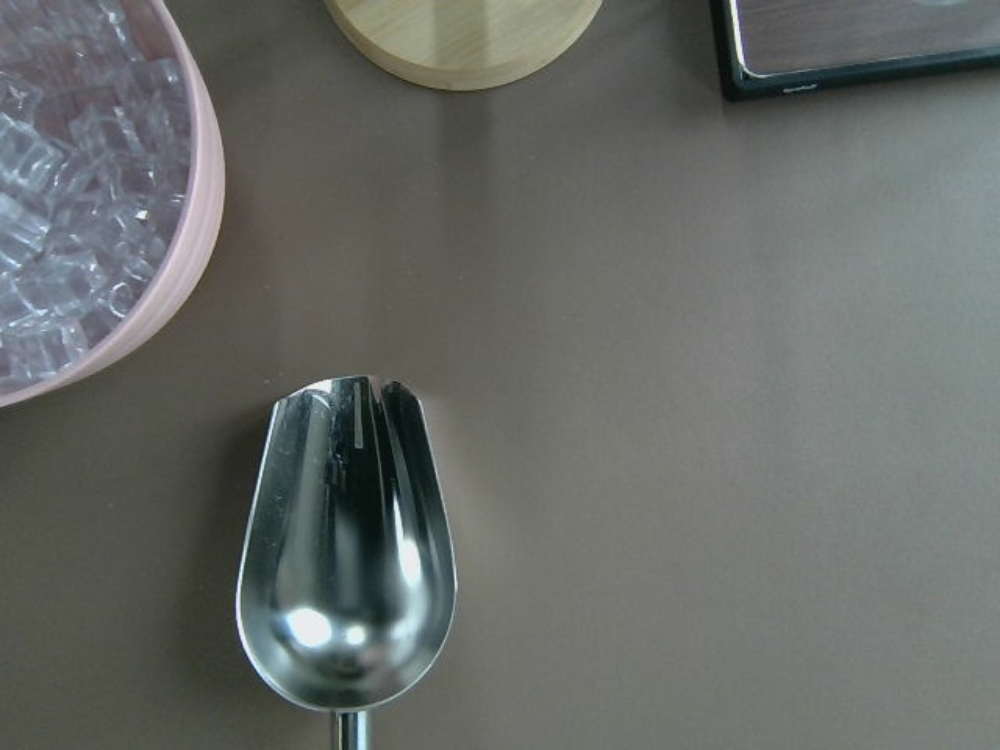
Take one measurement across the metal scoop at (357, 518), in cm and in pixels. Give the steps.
Real span ≈ 14.7 cm
Opposite edges: (329, 711), (378, 382)
Span in pixels = sqrt((378 - 329)^2 + (711 - 382)^2) = 333 px
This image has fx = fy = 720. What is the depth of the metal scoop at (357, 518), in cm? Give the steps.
Depth = focal length * real span / span in pixels = 720 * 14.7 / 333 = 31.8 cm
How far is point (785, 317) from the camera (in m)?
0.350
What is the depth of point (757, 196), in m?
0.352
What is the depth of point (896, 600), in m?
0.345
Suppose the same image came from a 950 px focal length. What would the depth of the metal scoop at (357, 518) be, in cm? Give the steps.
Depth = focal length * real span / span in pixels = 950 * 14.7 / 333 = 41.9 cm
